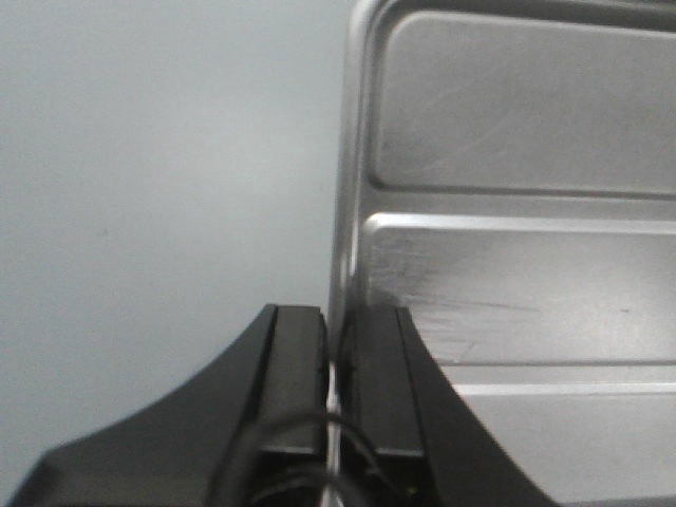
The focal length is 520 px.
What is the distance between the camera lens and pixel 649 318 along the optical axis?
142 mm

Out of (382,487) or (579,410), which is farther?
(579,410)

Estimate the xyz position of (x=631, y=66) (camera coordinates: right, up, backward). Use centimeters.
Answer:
(7.1, 3.9, -12.4)

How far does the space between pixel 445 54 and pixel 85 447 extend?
4.00 inches

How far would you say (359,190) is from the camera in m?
0.123

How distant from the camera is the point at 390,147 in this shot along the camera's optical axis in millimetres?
121

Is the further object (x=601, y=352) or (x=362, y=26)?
(x=601, y=352)

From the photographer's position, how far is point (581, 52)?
0.121 metres

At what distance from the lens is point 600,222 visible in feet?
0.437

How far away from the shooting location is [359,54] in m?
0.114

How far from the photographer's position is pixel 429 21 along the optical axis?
115 mm

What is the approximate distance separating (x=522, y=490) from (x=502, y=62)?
91 mm

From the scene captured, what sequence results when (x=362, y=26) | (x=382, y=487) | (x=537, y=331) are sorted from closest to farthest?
(x=382, y=487), (x=362, y=26), (x=537, y=331)

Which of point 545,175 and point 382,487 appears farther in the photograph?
point 545,175

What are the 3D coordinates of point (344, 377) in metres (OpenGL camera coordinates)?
(0.004, -0.030, -0.106)

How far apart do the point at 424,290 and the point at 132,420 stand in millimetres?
80

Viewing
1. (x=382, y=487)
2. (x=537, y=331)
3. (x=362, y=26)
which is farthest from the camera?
(x=537, y=331)

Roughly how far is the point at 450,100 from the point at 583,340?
0.075m

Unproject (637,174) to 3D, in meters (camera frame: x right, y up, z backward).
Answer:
(0.076, 0.014, -0.130)

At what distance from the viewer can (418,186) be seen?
12.5cm

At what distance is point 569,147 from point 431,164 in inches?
1.33

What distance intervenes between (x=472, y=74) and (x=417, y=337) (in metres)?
0.060

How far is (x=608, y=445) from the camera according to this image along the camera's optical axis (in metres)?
0.149
